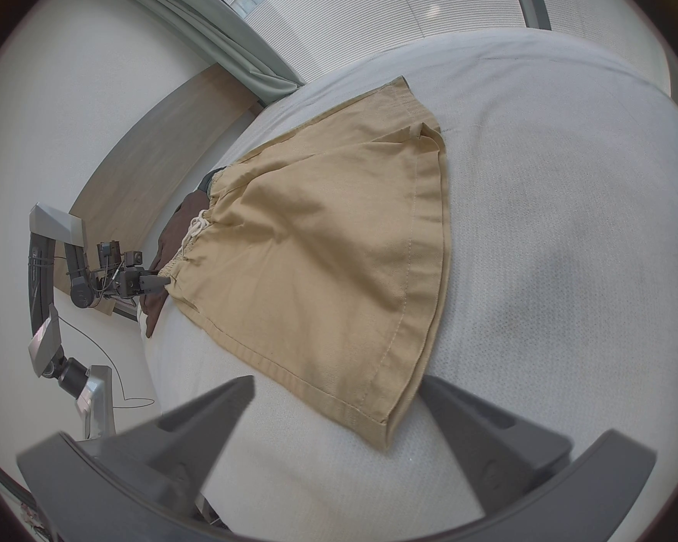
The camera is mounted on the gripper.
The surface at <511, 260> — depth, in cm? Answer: 9 cm
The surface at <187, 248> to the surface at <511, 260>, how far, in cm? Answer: 47 cm
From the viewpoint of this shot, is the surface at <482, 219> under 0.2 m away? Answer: yes
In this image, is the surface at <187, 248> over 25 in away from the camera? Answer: no
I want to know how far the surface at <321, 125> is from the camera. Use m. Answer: 0.33 m
